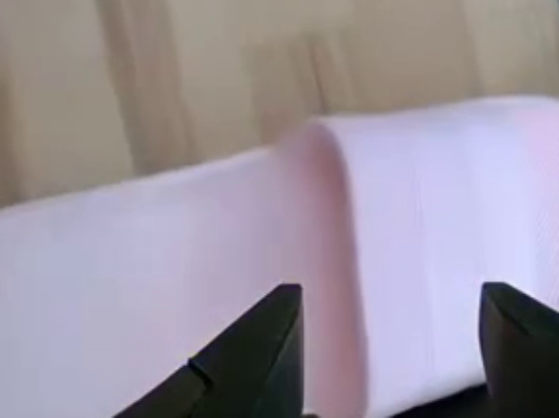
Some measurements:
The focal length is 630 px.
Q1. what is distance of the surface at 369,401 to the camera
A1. 19.2 cm

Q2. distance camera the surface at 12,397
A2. 19.3 cm

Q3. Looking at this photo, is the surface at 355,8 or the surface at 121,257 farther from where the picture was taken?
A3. the surface at 355,8

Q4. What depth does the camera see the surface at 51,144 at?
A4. 21.9 cm

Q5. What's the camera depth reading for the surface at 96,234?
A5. 20.1 cm

